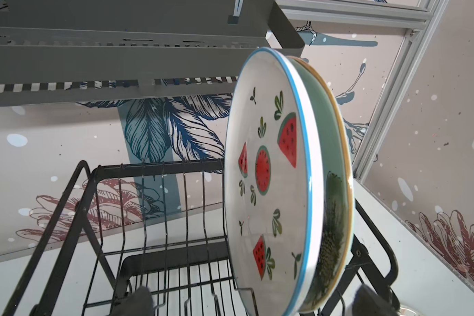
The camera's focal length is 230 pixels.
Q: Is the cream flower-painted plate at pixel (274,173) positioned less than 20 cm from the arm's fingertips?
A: yes
